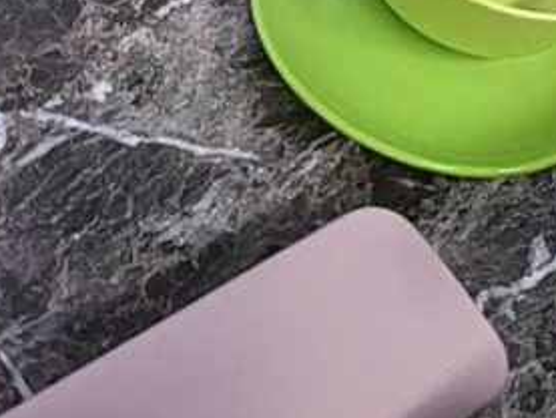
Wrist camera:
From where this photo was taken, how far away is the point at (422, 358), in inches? ~7 in.
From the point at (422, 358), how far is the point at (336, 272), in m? ~0.03 m.
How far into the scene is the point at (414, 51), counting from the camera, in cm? ~26 cm.
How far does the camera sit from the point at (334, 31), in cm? ~26 cm.
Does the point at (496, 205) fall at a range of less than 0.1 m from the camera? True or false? False.
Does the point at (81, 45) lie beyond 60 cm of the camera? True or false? False.
